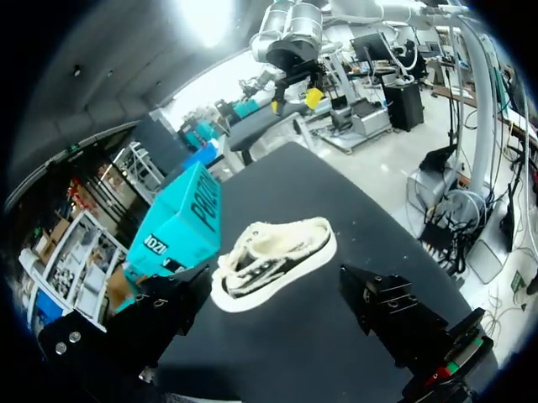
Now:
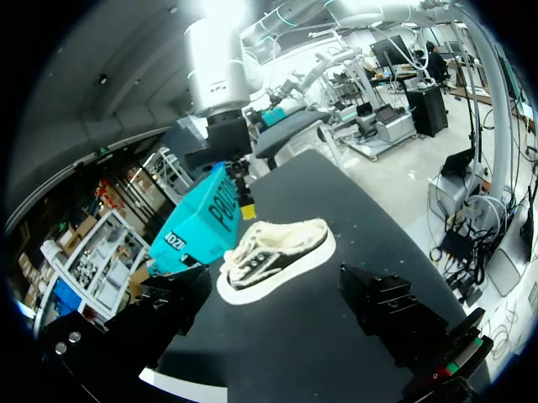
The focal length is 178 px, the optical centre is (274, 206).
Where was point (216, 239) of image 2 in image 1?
[200, 241]
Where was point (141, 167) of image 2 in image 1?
[111, 163]
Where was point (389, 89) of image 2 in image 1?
[364, 83]
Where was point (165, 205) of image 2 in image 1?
[136, 202]
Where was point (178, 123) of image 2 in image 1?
[150, 116]
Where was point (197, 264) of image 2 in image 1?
[180, 268]
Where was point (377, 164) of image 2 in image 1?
[351, 156]
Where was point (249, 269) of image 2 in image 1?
[251, 277]
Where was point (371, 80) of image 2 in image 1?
[348, 74]
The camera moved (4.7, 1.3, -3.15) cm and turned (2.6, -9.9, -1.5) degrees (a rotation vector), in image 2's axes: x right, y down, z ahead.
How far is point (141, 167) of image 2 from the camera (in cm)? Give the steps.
Same point in image 1: (111, 163)
Lens distortion: too large to triangulate
Depth by eye ≈ 333.8 cm
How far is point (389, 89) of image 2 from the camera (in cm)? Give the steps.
Same point in image 1: (364, 83)
Lens distortion: too large to triangulate
Depth by eye ≈ 272.5 cm
